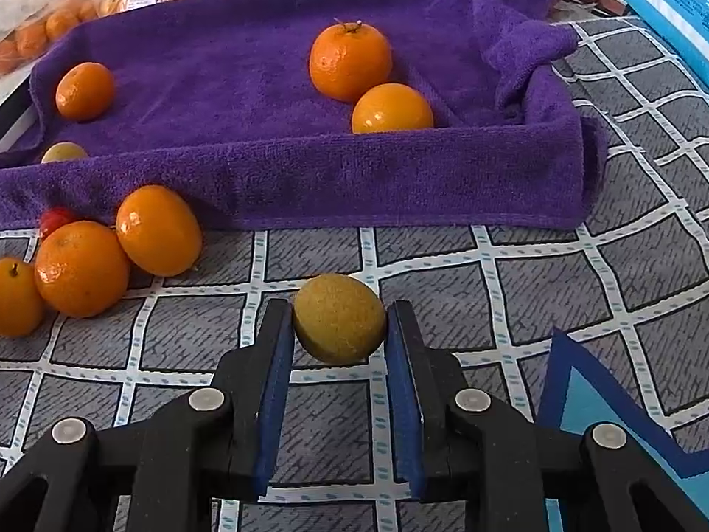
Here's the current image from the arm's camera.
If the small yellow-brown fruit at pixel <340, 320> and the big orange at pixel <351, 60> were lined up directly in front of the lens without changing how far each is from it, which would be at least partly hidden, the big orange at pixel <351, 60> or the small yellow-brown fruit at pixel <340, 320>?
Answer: the big orange
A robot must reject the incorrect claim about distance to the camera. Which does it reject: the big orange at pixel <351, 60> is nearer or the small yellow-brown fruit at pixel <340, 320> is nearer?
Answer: the big orange is nearer
